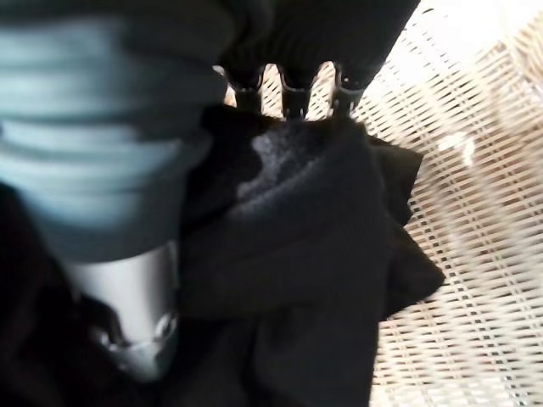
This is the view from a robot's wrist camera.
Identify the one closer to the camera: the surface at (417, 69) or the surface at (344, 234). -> the surface at (344, 234)
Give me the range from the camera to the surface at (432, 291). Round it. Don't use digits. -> eight inches
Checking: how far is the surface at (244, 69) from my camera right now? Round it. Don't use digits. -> three inches
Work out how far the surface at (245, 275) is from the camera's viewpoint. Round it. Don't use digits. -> three inches
